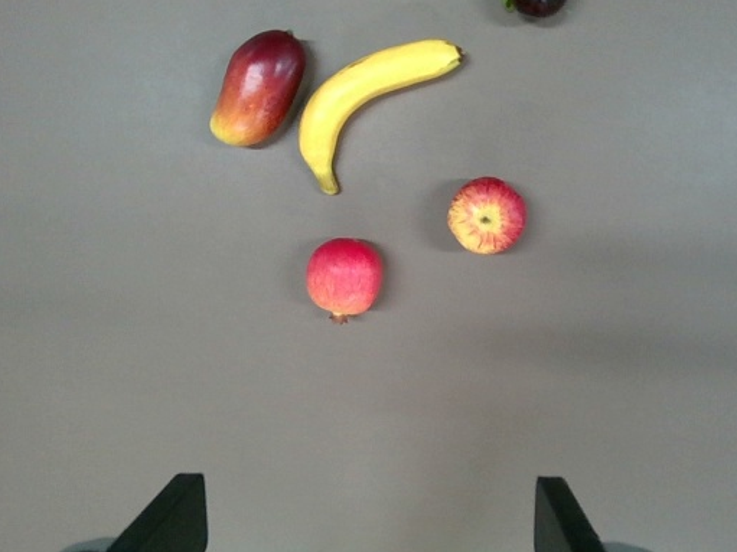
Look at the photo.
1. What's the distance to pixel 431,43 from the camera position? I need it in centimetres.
In this image, the depth of pixel 431,43 is roughly 53 cm.
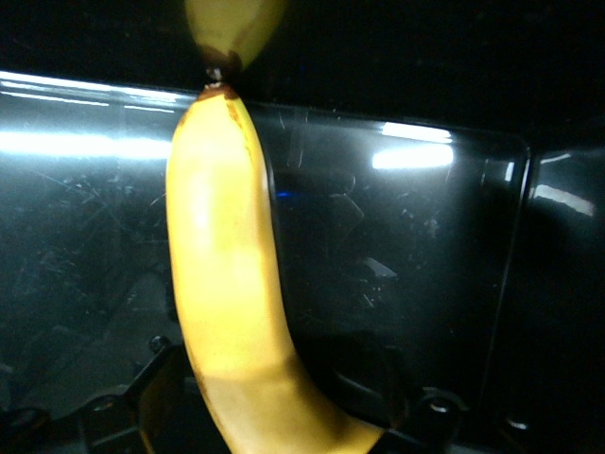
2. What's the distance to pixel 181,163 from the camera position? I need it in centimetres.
In this image, the depth of pixel 181,163 is roughly 12 cm.
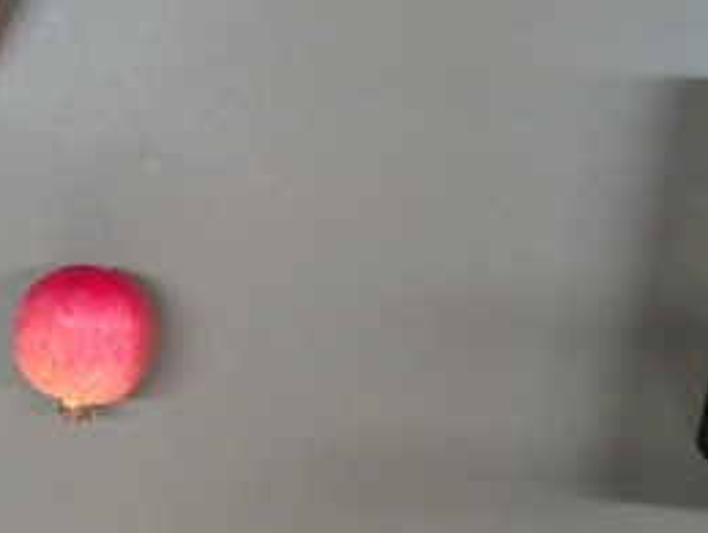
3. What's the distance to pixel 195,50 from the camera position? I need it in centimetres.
In this image, the depth of pixel 195,50 is roughly 61 cm.
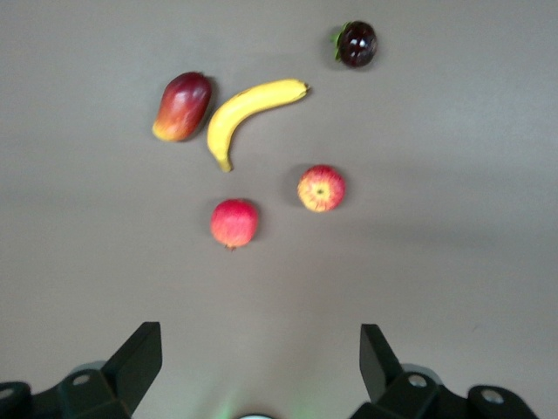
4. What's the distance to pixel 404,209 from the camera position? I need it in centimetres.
In this image, the depth of pixel 404,209 is roughly 58 cm.
